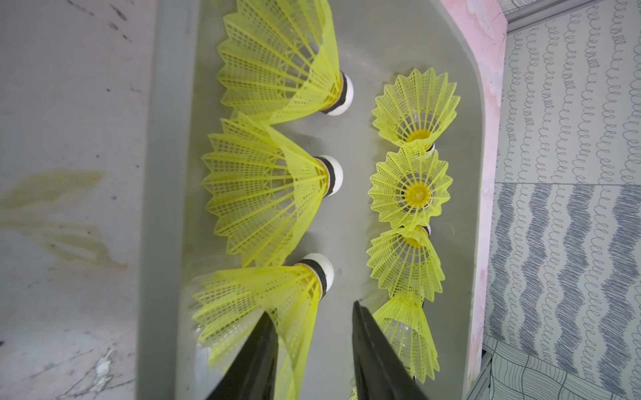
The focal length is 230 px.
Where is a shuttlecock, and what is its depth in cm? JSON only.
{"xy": [410, 181], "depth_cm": 22.3}
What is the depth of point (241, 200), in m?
0.125
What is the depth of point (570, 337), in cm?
44.7
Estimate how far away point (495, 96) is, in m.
0.442
